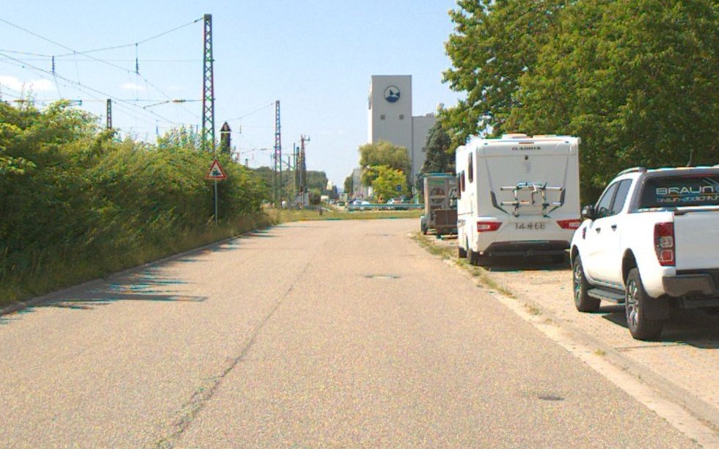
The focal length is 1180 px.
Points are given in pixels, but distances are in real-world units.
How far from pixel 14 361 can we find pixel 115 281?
1063 centimetres

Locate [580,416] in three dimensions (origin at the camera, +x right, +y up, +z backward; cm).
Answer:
(160, -132, -856)

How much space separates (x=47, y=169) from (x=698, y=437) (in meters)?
13.6

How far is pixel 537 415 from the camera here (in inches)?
338

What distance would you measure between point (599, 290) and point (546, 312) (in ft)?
3.89

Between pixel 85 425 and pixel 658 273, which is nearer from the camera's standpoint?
pixel 85 425

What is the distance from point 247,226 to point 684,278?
40251mm

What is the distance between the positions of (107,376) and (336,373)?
1.99 m

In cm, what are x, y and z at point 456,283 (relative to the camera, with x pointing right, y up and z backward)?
(180, -105, -2195)

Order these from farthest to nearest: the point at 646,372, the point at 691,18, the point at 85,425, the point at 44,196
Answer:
the point at 691,18 → the point at 44,196 → the point at 646,372 → the point at 85,425

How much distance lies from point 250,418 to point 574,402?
2532 millimetres

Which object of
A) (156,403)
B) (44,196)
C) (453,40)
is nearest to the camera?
(156,403)

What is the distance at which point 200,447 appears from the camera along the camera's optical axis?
740 centimetres

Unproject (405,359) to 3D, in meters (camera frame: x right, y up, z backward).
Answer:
(0.45, -1.25, -11.48)

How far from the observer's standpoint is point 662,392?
9.70m

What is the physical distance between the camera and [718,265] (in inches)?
473

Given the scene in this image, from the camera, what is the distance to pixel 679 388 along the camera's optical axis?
9.58 m

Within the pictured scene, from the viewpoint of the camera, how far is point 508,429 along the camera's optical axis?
809cm

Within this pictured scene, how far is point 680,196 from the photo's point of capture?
13.7 metres

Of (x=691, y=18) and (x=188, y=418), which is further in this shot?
(x=691, y=18)

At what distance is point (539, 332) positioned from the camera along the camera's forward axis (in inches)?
547

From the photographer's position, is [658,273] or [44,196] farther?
[44,196]

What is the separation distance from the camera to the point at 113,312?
1576cm
